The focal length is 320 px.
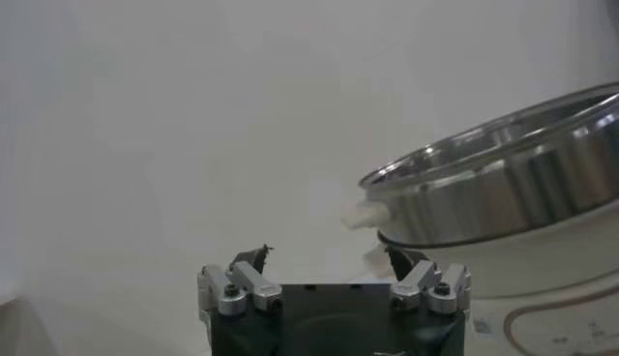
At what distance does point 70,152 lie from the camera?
590 mm

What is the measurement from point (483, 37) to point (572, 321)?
27.54 inches

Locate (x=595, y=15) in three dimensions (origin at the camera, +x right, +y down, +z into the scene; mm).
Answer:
(735, -428, 821)

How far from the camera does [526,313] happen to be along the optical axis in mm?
263

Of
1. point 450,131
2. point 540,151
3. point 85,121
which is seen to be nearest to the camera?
point 540,151

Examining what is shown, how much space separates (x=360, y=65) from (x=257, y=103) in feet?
0.756

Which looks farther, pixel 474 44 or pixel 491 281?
pixel 474 44

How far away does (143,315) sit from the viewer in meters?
0.617

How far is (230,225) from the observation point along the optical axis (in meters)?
0.634

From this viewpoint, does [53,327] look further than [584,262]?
Yes

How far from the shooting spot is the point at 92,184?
23.51 inches

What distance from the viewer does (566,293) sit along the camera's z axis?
24.9 cm

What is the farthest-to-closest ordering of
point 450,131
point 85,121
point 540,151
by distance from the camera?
point 450,131 > point 85,121 > point 540,151

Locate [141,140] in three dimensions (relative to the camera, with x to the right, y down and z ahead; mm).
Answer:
(-327, -77, 605)

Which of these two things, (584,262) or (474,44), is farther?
(474,44)

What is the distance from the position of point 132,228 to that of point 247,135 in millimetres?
284

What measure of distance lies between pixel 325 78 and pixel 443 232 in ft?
1.499

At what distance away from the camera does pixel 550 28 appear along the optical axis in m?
0.792

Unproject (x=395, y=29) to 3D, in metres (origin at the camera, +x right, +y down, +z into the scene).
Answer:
(0.179, -0.327, 0.683)

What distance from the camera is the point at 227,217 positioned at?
633mm

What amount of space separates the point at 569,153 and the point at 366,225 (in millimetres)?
187

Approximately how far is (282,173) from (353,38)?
319mm

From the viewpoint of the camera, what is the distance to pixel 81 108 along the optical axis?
0.589 m
